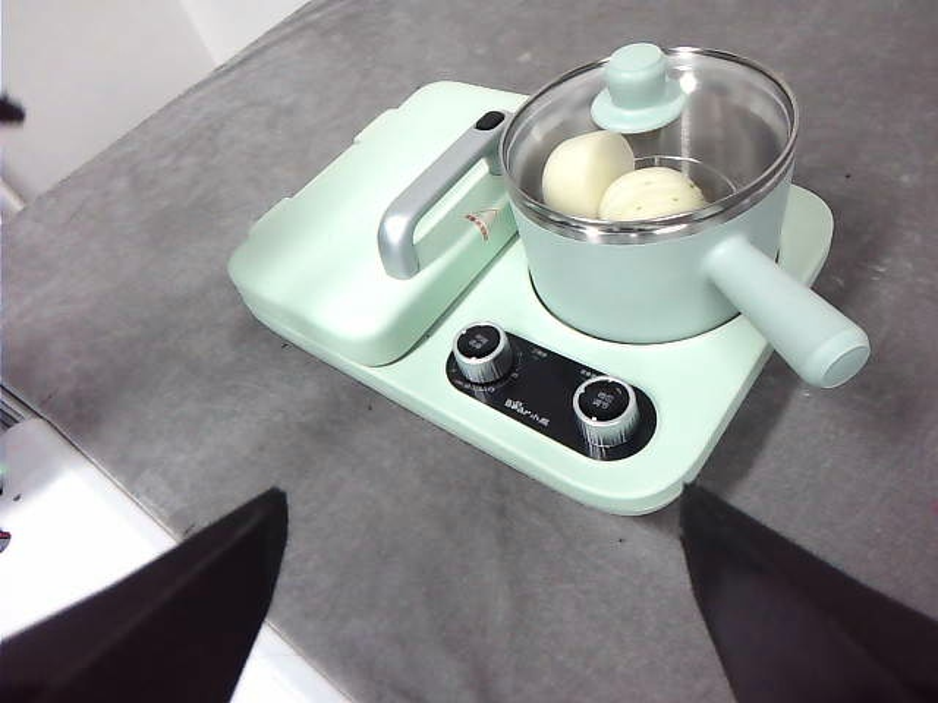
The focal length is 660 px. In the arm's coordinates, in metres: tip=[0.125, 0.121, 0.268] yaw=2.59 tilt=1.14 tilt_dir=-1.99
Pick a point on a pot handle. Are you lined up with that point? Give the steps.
Pot handle: at (812, 336)
Going straight down, the gripper lands: below the picture
Offset right in the picture ≈ 0.110 m
Offset up in the picture ≈ 0.136 m
Picture right, in the arm's axes = (cos(yaw), sin(yaw)) = (cos(2.59), sin(2.59)) = (-0.852, 0.524)
Picture up, in the arm's axes = (-sin(yaw), cos(yaw)) = (-0.524, -0.852)
Move = offset right × picture right + offset up × picture up = 0.110 × (-0.852, 0.524) + 0.136 × (-0.524, -0.852) = (-0.165, -0.058) m
Goal = tip + move = (0.125, 0.121) + (-0.165, -0.058) = (-0.040, 0.063) m
Length of the move = √((-0.165)² + (-0.058)²) = 0.175 m
Lined up (within 0.02 m)? 0.175 ≥ 0.02, so no
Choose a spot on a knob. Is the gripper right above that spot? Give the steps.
Knob: at (604, 399)
Going straight down, the gripper lands: below the picture
Offset right in the picture ≈ 0.018 m
Offset up in the picture ≈ 0.156 m
Picture right, in the arm's axes = (cos(yaw), sin(yaw)) = (cos(2.59), sin(2.59)) = (-0.852, 0.524)
Picture up, in the arm's axes = (-sin(yaw), cos(yaw)) = (-0.524, -0.852)
Move = offset right × picture right + offset up × picture up = 0.018 × (-0.852, 0.524) + 0.156 × (-0.524, -0.852) = (-0.097, -0.123) m
Goal = tip + move = (0.125, 0.121) + (-0.097, -0.123) = (0.028, -0.002) m
Length of the move = √((-0.097)² + (-0.123)²) = 0.157 m
Lined up (within 0.02 m)? 0.157 ≥ 0.02, so no
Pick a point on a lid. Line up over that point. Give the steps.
Lid: at (705, 113)
Going straight down, the gripper lands: below the picture
Offset right in the picture ≈ 0.104 m
Offset up in the picture ≈ 0.305 m
Picture right, in the arm's axes = (cos(yaw), sin(yaw)) = (cos(2.59), sin(2.59)) = (-0.852, 0.524)
Picture up, in the arm's axes = (-sin(yaw), cos(yaw)) = (-0.524, -0.852)
Move = offset right × picture right + offset up × picture up = 0.104 × (-0.852, 0.524) + 0.305 × (-0.524, -0.852) = (-0.248, -0.205) m
Goal = tip + move = (0.125, 0.121) + (-0.248, -0.205) = (-0.123, -0.084) m
Length of the move = √((-0.248)² + (-0.205)²) = 0.322 m
Lined up to begin with (within 0.02 m)? 0.322 ≥ 0.02, so no
